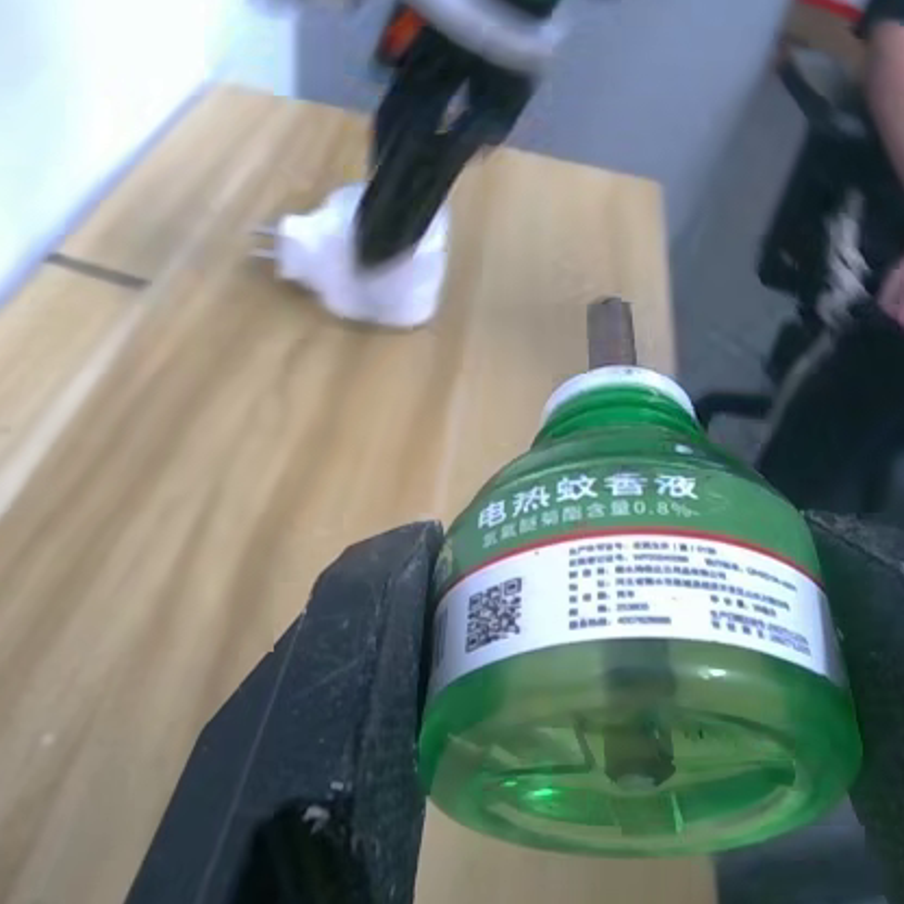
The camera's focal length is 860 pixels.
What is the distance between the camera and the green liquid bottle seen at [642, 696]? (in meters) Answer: ~0.064 m
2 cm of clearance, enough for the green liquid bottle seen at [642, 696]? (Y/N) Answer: N
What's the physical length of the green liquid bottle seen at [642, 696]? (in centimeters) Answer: ~5.3 cm
